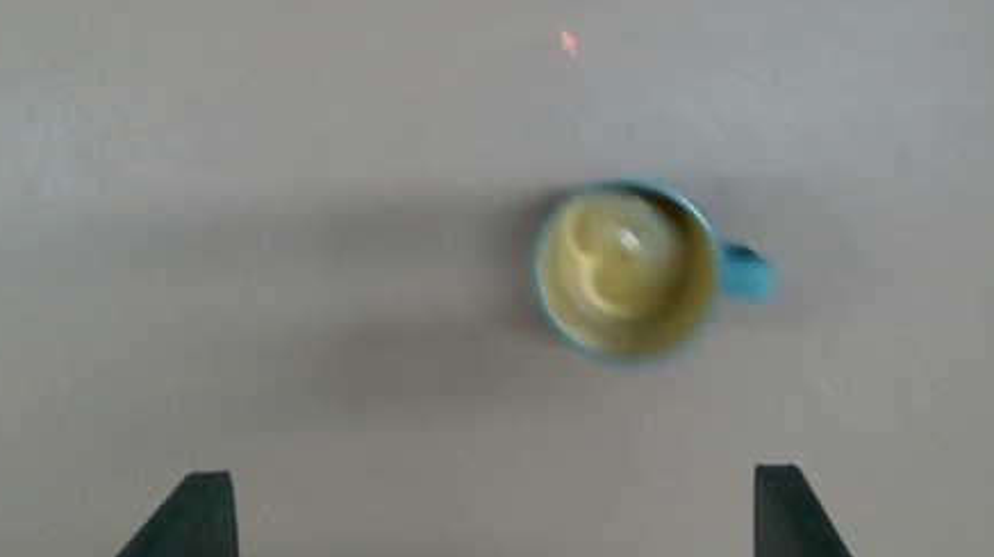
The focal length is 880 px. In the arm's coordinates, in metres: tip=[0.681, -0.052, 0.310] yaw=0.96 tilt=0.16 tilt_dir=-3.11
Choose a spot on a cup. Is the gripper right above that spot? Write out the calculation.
Cup: pixel (631, 262)
Spot straight below the gripper: (583, 282)
Offset right in the picture ≈ 0.025 m
Offset up in the picture ≈ 0.010 m
Picture right, in the arm's axes = (cos(yaw), sin(yaw)) = (cos(0.96), sin(0.96)) = (0.574, 0.819)
Picture up, in the arm's axes = (-sin(yaw), cos(yaw)) = (-0.819, 0.574)
Move = offset right * picture right + offset up * picture up = 0.025 * (0.574, 0.819) + 0.010 * (-0.819, 0.574) = (0.006, 0.026) m
New position = tip + move = (0.681, -0.052) + (0.006, 0.026) = (0.687, -0.026) m
Distance to move = sqrt(0.006^2 + 0.026^2) = 0.027 m
Lined up (within 0.02 m)? 0.027 >= 0.02, so no
